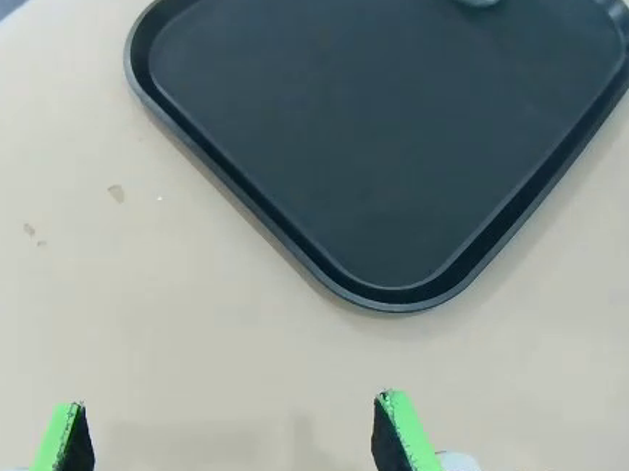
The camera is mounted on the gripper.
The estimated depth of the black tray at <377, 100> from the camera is 30.9 centimeters.
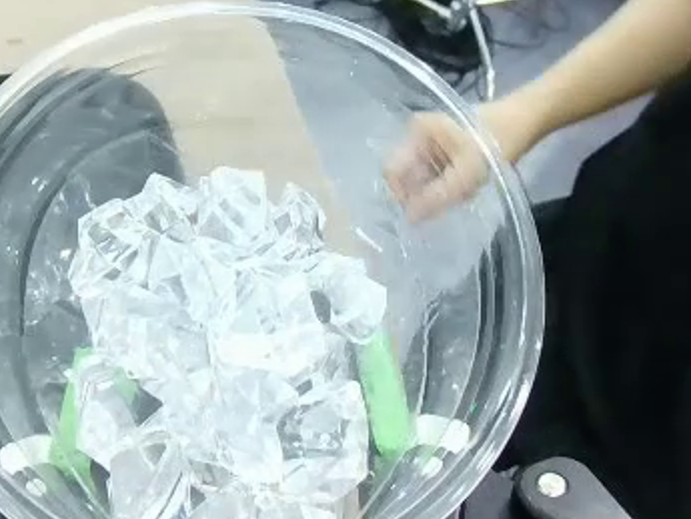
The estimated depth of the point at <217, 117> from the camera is 13.6 centimeters.
